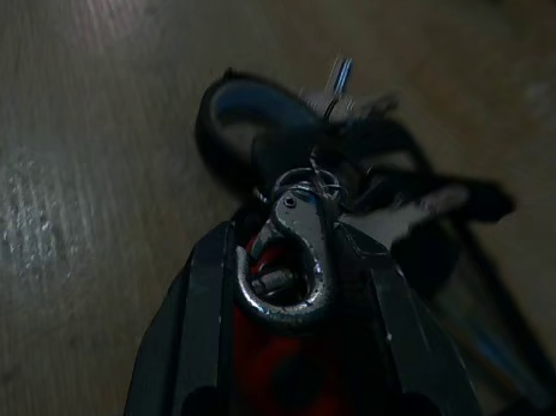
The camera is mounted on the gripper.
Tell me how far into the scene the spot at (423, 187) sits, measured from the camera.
14.4 centimeters
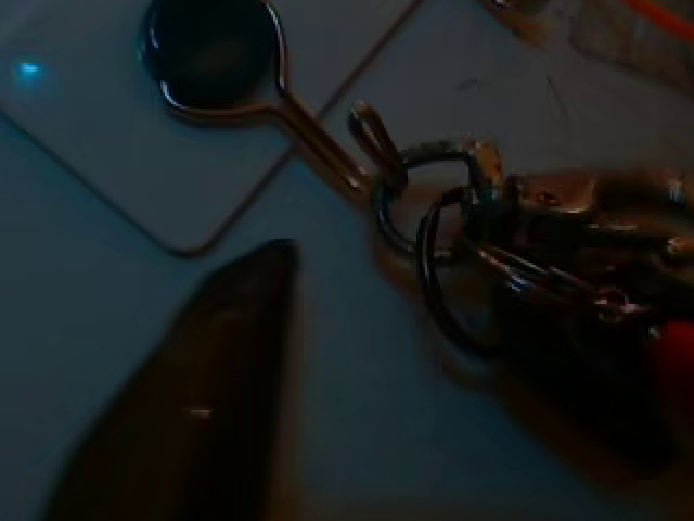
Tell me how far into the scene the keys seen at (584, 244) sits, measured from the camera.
12.0 centimeters
